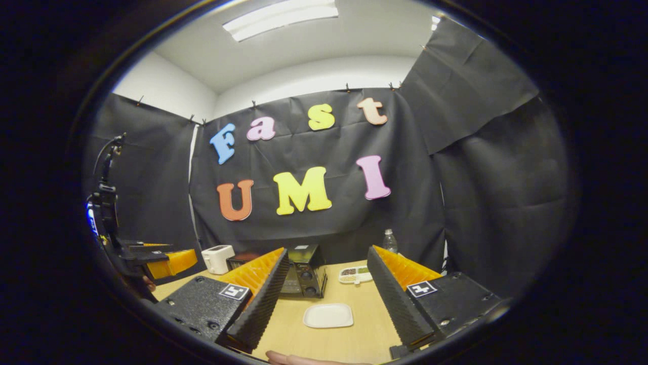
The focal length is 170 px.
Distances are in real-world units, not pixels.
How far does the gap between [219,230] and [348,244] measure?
3.071 ft

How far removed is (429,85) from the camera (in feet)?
2.46

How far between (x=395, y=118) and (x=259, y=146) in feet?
3.58

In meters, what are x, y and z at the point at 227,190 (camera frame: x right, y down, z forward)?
(-0.732, 0.039, 1.059)

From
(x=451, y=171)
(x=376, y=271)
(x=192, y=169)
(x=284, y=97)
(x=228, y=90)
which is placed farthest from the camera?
(x=228, y=90)

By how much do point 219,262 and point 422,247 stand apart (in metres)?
1.26

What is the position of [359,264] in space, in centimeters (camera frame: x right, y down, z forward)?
(17.0, 45.7, 73.2)

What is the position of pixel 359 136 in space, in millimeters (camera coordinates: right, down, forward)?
(241, -407, 1114)

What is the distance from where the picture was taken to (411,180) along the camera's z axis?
997mm

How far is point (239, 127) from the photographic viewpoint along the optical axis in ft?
3.90

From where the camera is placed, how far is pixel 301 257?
50.3 cm

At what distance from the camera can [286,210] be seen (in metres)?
1.02

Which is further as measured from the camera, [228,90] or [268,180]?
[228,90]

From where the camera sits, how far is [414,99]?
1.00 m

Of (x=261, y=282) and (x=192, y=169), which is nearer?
(x=261, y=282)

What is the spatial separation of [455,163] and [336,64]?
71.96 inches

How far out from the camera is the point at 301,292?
17.91 inches

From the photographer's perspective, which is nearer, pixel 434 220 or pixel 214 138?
pixel 434 220

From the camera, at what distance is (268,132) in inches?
45.29

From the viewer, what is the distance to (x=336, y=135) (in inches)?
45.25

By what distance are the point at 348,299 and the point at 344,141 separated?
3.489 ft

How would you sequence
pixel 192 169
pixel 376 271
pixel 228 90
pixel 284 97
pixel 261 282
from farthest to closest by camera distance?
1. pixel 228 90
2. pixel 284 97
3. pixel 192 169
4. pixel 376 271
5. pixel 261 282

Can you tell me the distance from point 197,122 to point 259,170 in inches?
34.46
